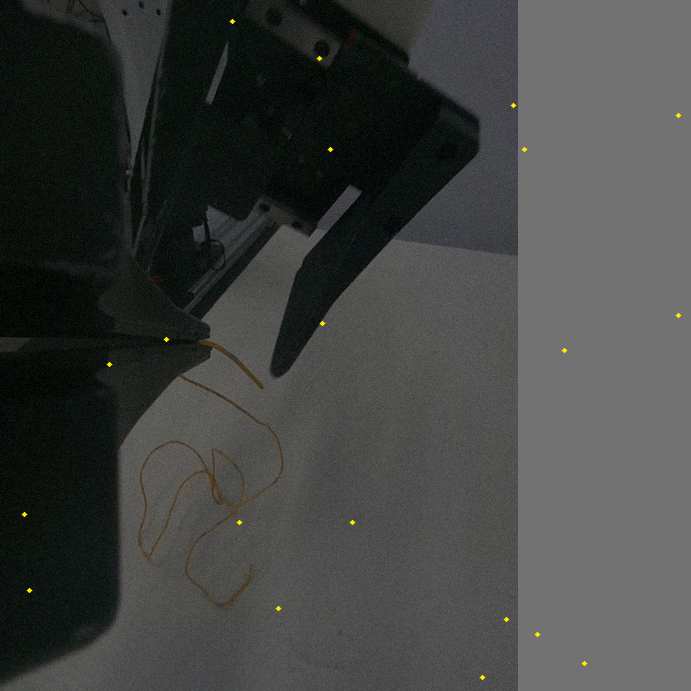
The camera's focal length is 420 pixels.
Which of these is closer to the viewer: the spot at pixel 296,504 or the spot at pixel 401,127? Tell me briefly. It's the spot at pixel 401,127.
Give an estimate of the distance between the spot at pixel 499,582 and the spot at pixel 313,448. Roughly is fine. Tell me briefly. Straight line: 15 centimeters.
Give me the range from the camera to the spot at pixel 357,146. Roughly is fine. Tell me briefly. Maybe 18 centimeters.
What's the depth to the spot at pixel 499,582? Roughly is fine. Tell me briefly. Its depth is about 27 centimeters.
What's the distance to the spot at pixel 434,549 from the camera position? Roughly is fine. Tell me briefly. I'd say 29 centimeters.
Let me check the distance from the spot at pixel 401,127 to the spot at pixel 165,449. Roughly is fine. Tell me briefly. Best guess: 29 centimeters.
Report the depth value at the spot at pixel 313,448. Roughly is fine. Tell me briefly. Its depth is about 36 centimeters.
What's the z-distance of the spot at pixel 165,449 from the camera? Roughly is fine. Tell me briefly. I'd estimate 36 centimeters.
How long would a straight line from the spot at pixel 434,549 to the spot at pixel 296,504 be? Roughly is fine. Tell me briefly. approx 10 centimeters
